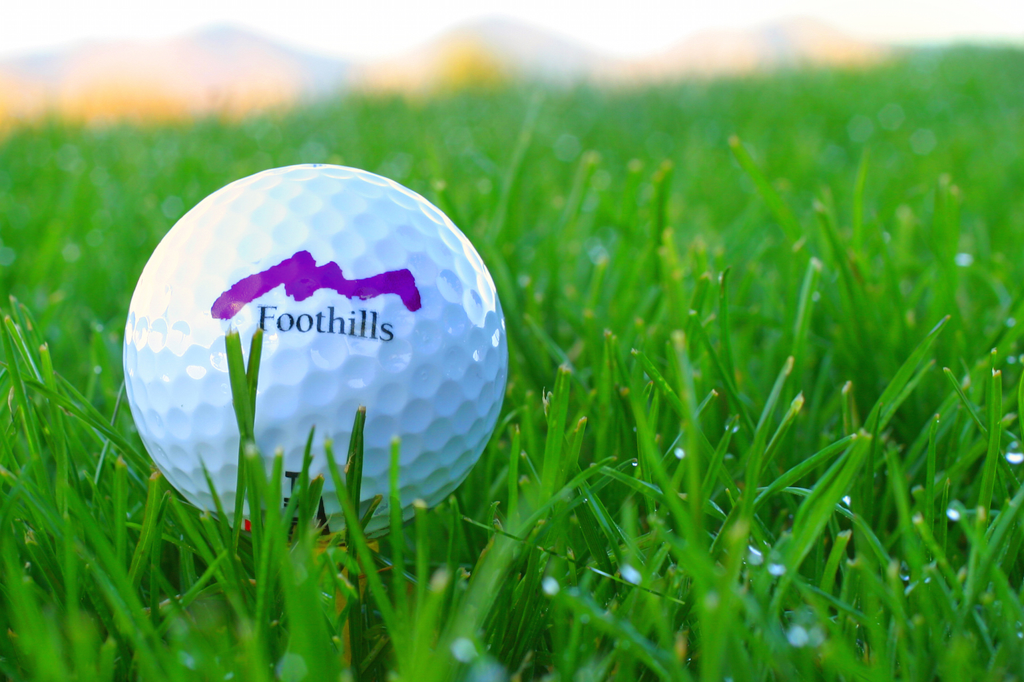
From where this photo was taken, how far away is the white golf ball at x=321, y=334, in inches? The depth is 5.0 inches.
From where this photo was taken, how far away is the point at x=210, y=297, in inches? The depth is 5.2 inches.
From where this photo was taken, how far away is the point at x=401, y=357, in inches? The depth is 5.1 inches.
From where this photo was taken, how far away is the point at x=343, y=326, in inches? The depth is 5.0 inches.
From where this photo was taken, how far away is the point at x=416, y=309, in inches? The depth is 5.1 inches.
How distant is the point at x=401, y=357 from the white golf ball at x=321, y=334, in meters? About 0.009 meters, straight-line.
